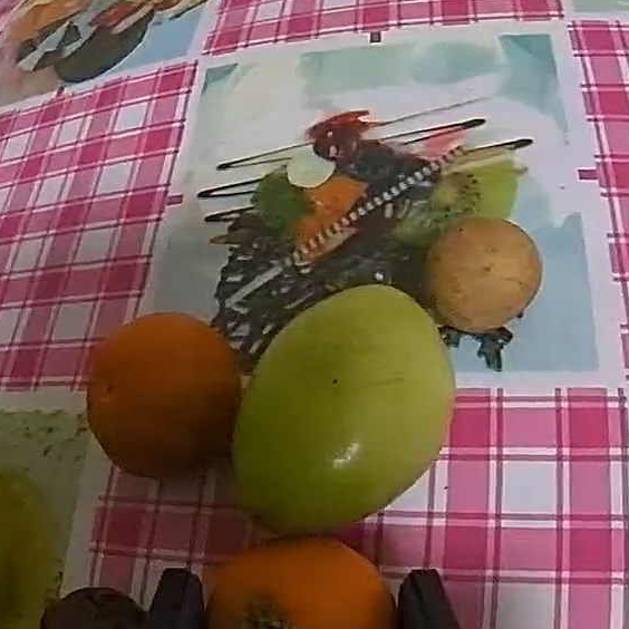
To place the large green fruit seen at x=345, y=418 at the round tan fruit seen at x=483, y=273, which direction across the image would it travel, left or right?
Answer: right
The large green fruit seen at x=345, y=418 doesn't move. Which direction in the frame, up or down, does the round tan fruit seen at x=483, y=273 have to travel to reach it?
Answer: down
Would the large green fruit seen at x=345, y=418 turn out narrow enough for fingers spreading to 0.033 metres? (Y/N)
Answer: N
